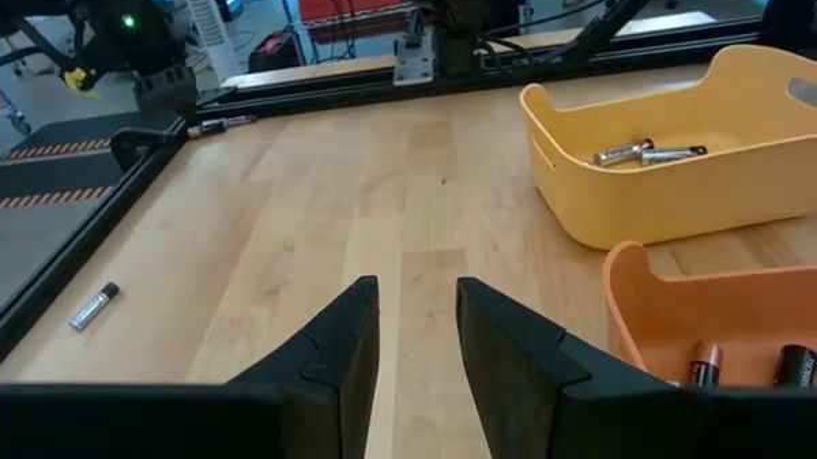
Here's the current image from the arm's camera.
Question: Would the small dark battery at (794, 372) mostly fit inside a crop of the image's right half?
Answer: Yes.

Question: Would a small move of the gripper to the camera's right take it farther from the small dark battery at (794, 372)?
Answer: No.

